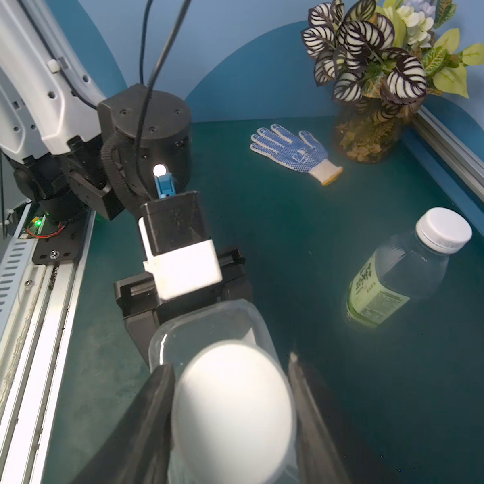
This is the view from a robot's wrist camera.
With x increasing toward the image's left edge, which of the blue-dotted work glove or the potted plant has the smaller x? the potted plant
If a cord tied at the lens exactly reached the potted plant, would it be too short for the white cap near (443, 230)? no
If the robot shifts sideways to the camera's right, does it go away from or toward the potted plant? toward
Knock the blue-dotted work glove into the slim bottle near (400, 276): which way does the slim bottle near (400, 276) go on camera, right or left? right
If someone viewed this photo upside down, would the white cap near (443, 230) look higher than the potted plant to them? yes
If you ran np.flipud on the photo, which side would the slim bottle near (400, 276) appear on, right or left? right
